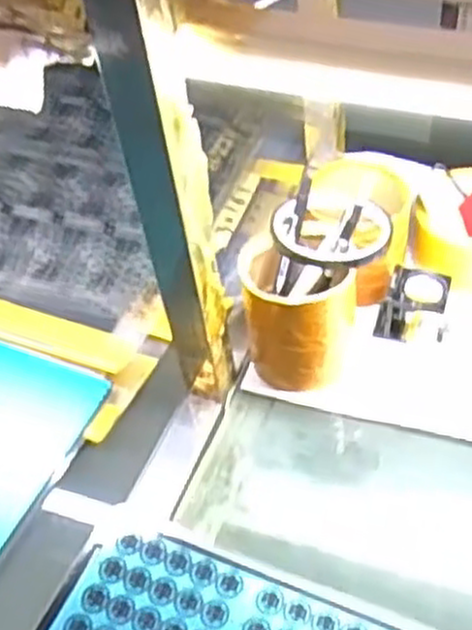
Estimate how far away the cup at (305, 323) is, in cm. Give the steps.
Opposite edges: (266, 230), (266, 384)
Physical size ≈ 11.4 cm
Size in the image = 384 − 230 = 154 px
Focal length ≈ 770 px
Depth = focal length × physical size / size in the image = 770 × 11.4 / 154 = 57.0 cm
